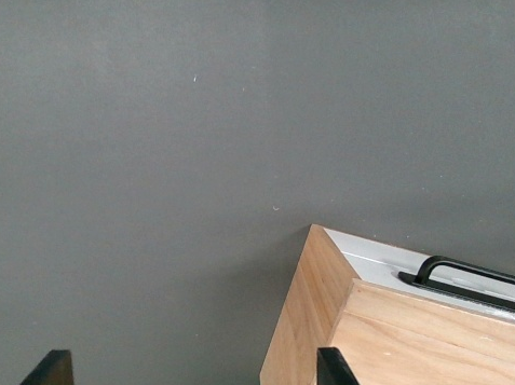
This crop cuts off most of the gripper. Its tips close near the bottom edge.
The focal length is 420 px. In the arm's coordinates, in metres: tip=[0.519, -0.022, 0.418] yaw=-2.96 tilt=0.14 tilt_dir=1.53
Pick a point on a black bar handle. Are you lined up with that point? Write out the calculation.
Black bar handle: pixel (436, 261)
Where the gripper would land: (224, 195)
Gap right in the image ≈ 0.224 m
Gap up in the image ≈ -0.045 m
Image right, in the arm's axes = (cos(yaw), sin(yaw)) = (cos(-2.96), sin(-2.96)) = (-0.984, -0.181)
Image up, in the arm's axes = (-sin(yaw), cos(yaw)) = (0.181, -0.984)
Move = gap right × image right + gap up × image up = 0.224 × (-0.984, -0.181) + (-0.045) × (0.181, -0.984) = (-0.229, 0.004) m
New position = tip + move = (0.519, -0.022) + (-0.229, 0.004) = (0.290, -0.018) m
Length of the move = √((-0.229)² + 0.004²) = 0.229 m
Lined up (within 0.02 m)? 0.229 ≥ 0.02, so no
